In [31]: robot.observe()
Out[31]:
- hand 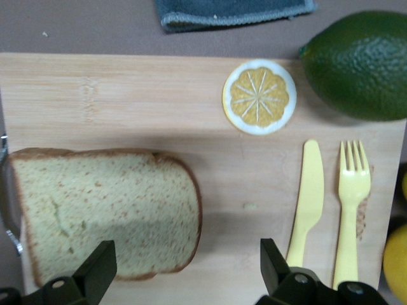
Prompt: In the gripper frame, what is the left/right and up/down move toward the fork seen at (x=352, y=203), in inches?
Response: Shift it 5.4 inches right and 0.5 inches up.

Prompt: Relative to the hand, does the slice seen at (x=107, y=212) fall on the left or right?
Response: Should be left.

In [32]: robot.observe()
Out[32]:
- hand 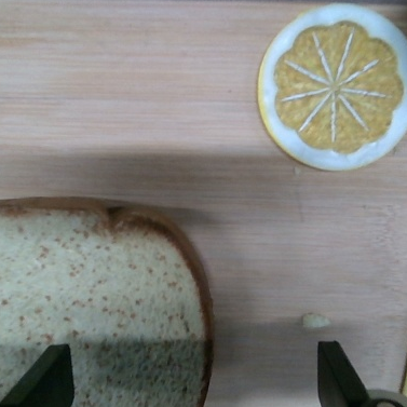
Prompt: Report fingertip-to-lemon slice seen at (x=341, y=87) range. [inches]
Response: Close to 4.5 inches.

